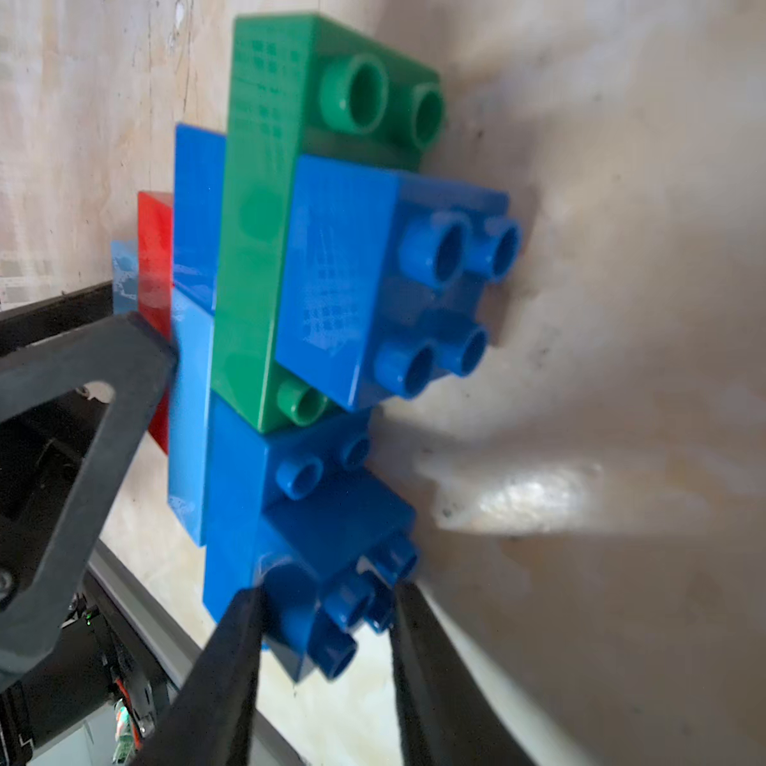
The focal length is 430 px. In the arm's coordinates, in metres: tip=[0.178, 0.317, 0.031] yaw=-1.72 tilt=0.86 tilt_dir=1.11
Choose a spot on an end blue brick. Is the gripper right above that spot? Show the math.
End blue brick: at (329, 530)
Spot straight below the gripper: (324, 621)
Offset right in the picture ≈ 0.002 m
Offset up in the picture ≈ 0.022 m
Picture right, in the arm's axes = (cos(yaw), sin(yaw)) = (cos(-1.72), sin(-1.72)) = (-0.149, -0.989)
Picture up, in the arm's axes = (-sin(yaw), cos(yaw)) = (0.989, -0.149)
Move = offset right × picture right + offset up × picture up = 0.002 × (-0.149, -0.989) + 0.022 × (0.989, -0.149) = (0.021, -0.005) m
Goal = tip + move = (0.178, 0.317) + (0.021, -0.005) = (0.199, 0.312) m
Distance to move = √(0.021² + (-0.005)²) = 0.022 m
Lined up (within 0.02 m)? 0.022 ≥ 0.02, so no
